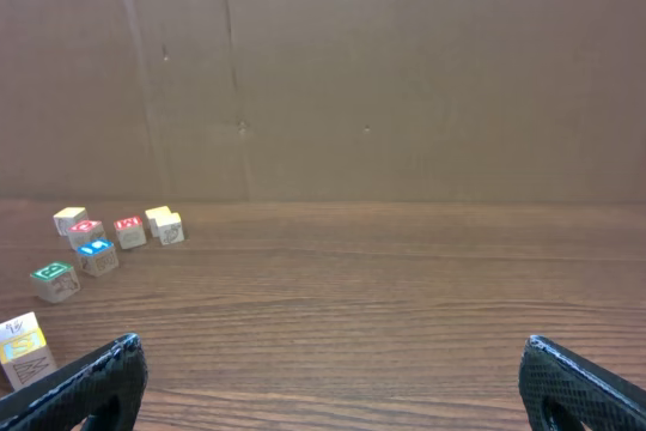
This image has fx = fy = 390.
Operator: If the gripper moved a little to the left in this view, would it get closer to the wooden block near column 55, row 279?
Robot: yes
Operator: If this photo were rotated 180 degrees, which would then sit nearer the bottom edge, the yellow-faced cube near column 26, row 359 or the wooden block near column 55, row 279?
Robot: the wooden block
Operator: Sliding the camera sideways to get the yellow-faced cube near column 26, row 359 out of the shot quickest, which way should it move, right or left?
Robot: right
